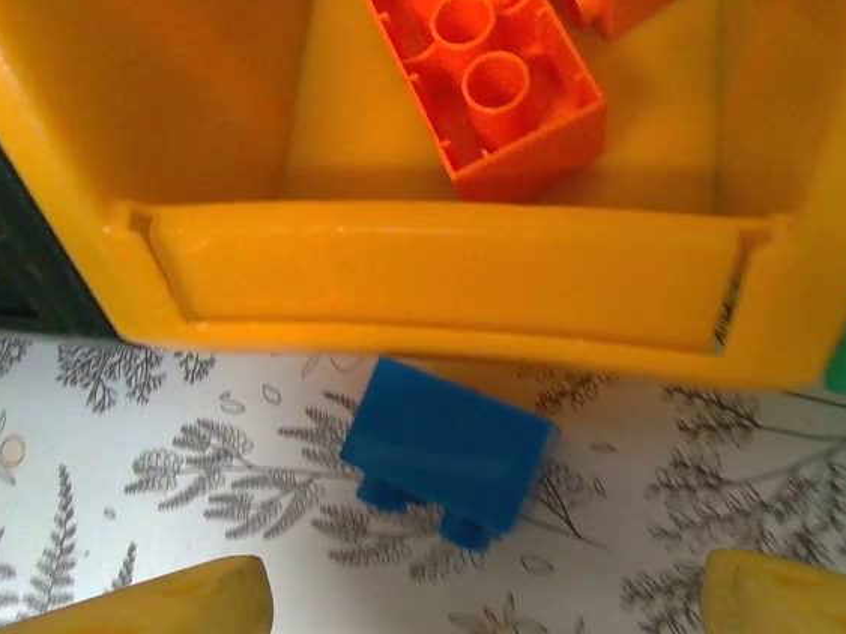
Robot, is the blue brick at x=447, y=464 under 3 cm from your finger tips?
Yes.
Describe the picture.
A blue toy brick lies on a white surface with a plant pattern, in front of a yellow-orange bin holding orange-red bricks, with two yellow gripper fingers at the bottom edge.
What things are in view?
Toy bricks, a bin, a plant-patterned surface, gripper fingers
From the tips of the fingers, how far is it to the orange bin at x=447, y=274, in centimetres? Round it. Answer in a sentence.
It measures 5 cm.
